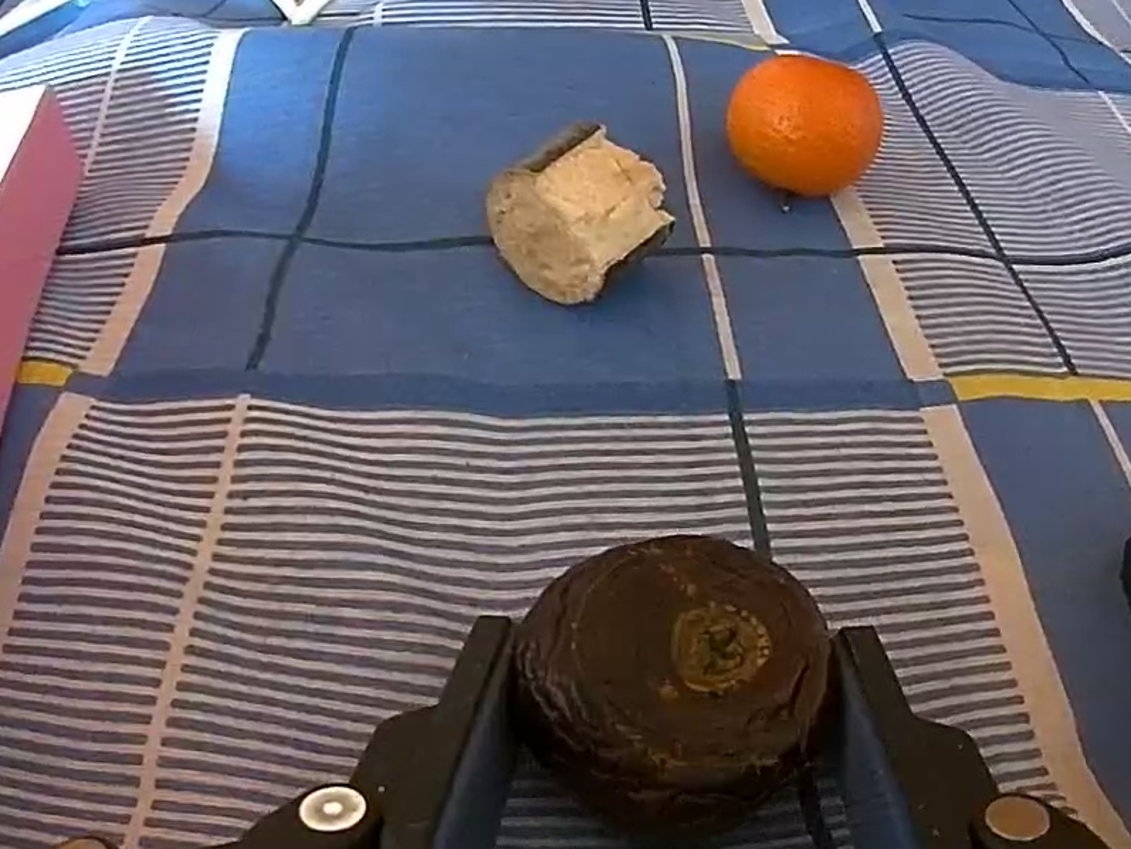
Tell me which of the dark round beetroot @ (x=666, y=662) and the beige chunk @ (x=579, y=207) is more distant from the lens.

The beige chunk

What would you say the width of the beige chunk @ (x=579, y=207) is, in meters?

0.035 meters

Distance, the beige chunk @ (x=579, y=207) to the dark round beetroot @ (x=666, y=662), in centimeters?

9.6 centimeters

